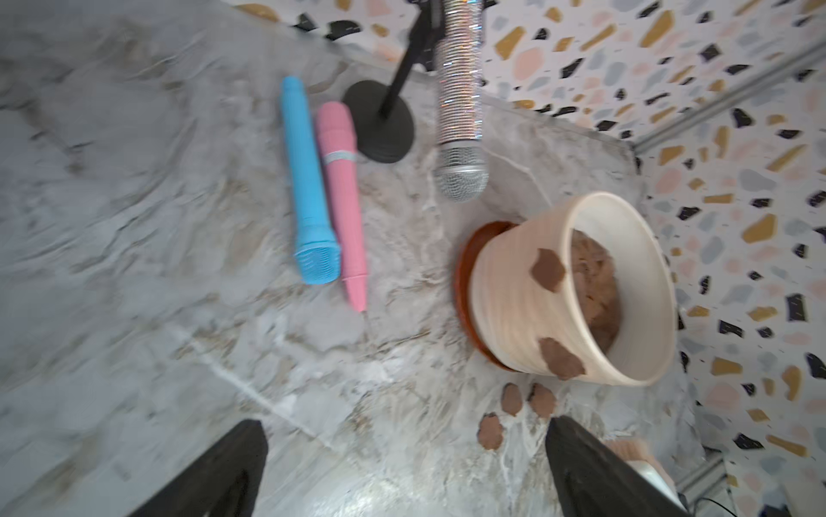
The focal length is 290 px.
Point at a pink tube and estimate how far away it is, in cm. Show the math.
Pixel: (334, 121)
Opposite edges: (330, 102), (363, 310)
Apparent span = √((363 - 330)² + (310 - 102)²) = 211 px
Physical span ≈ 23.3 cm
Distance = focal length · physical span / apparent span = 290 · 23.3 / 211 = 32.0 cm
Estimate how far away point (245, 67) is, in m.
0.35
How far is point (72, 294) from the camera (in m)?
0.25
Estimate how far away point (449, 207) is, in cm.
44.6
